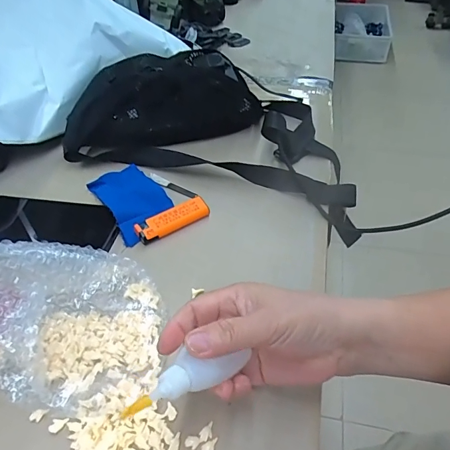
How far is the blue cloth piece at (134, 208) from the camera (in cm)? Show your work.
Opposite edges: (97, 178), (139, 241)
Actual size ≈ 8.7 cm
Size in the image = √((139 - 97)² + (241 - 178)²) = 76 px
Focal length ≈ 390 px
Distance from the camera = focal length · actual size / size in the image = 390 · 8.7 / 76 = 44.6 cm
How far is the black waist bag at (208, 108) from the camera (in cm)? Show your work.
Opposite edges: (73, 106), (357, 192)
Actual size ≈ 38.7 cm
Size in the image = √((357 - 73)² + (192 - 106)²) = 297 px
Distance from the camera = focal length · actual size / size in the image = 390 · 38.7 / 297 = 50.8 cm
